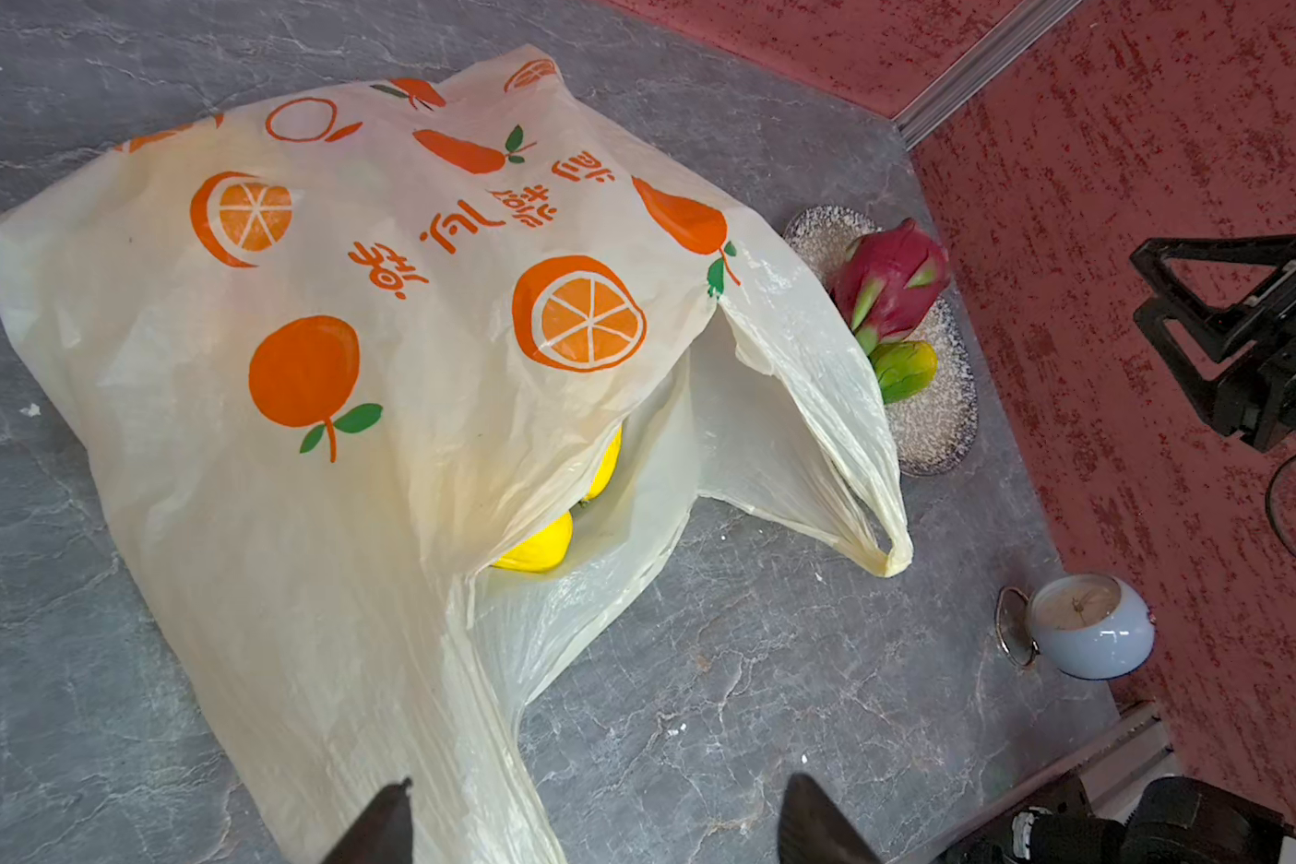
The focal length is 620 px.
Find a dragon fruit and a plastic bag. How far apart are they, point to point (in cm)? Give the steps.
Dragon fruit: at (890, 283), depth ≈ 53.3 cm
Plastic bag: at (349, 306), depth ≈ 23.3 cm
Offset across the image ≈ 35.6 cm
Depth offset = 53.3 - 23.3 = 30.0 cm
Straight-line distance = √(offset across the image² + depth offset²) = √(35.6² + 30.0²) = 46.6 cm
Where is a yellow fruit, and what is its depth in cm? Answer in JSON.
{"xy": [545, 560], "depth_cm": 32.8}
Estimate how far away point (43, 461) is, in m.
0.270
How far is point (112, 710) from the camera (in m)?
0.255
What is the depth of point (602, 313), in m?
0.247
